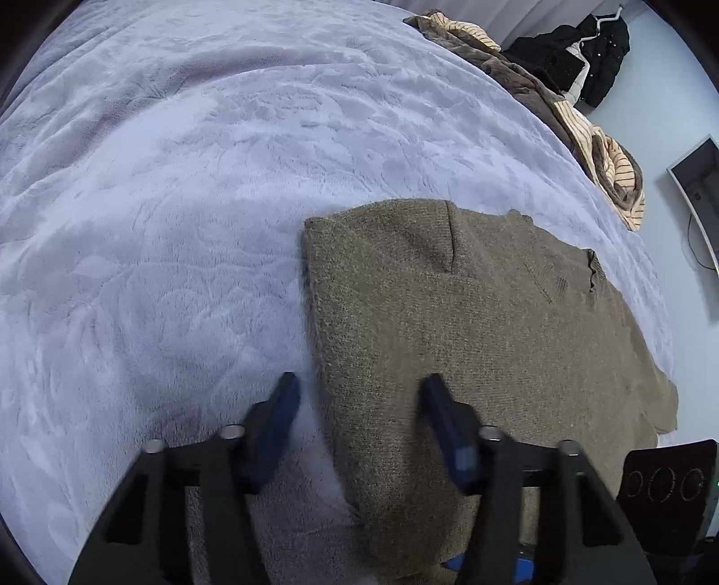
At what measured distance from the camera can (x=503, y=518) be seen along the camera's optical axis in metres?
0.042

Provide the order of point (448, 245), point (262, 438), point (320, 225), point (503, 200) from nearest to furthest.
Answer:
1. point (262, 438)
2. point (320, 225)
3. point (448, 245)
4. point (503, 200)

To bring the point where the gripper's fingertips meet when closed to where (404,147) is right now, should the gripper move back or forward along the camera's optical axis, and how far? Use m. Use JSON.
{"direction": "forward", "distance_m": 0.039}

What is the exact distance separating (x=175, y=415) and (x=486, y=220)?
8.02 inches

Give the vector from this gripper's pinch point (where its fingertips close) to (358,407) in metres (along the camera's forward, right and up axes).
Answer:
(-0.029, -0.001, -0.004)

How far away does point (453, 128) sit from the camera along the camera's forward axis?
21.7cm

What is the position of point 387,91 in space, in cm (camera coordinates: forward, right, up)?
(18.6, 2.2, 18.7)

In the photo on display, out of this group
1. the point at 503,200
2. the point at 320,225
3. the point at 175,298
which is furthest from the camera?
the point at 503,200

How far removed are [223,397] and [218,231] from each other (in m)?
0.069

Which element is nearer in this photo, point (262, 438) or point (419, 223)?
point (262, 438)

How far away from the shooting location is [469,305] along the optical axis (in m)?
0.138

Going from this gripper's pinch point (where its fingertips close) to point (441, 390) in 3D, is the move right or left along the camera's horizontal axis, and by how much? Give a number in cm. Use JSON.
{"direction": "right", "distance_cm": 3.2}

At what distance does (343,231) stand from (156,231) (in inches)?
3.38

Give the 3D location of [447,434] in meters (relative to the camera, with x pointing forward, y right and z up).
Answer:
(0.080, 0.028, -0.041)

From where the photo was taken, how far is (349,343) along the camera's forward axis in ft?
0.353

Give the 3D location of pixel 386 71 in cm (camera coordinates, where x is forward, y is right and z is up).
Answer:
(18.9, 2.3, 21.9)

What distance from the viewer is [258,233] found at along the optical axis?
0.114 meters

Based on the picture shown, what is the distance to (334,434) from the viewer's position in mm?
98

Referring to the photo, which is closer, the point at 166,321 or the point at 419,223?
the point at 166,321

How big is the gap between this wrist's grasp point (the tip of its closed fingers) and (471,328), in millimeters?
61

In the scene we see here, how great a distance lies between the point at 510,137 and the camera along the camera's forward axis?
0.251 m

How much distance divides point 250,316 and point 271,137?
4.20 inches

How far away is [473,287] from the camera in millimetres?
142

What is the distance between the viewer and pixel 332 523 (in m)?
0.087

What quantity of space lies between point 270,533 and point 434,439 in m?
0.079

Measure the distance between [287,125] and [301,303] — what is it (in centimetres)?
11.4

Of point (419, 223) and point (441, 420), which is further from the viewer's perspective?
point (419, 223)
